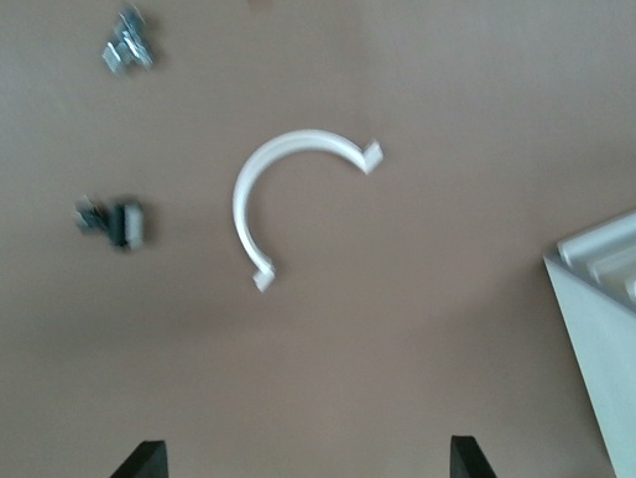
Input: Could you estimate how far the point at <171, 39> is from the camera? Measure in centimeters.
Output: The depth is 48.5 centimeters.
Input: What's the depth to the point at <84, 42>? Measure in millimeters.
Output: Close to 485 millimeters.
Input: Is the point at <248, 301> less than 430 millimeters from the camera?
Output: Nope
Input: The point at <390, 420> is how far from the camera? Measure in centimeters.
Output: That's 59.6 centimeters.
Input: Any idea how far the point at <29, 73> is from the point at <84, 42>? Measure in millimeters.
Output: That's roughly 64 millimeters.
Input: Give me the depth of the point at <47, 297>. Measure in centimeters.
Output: Roughly 54.9 centimeters from the viewpoint.
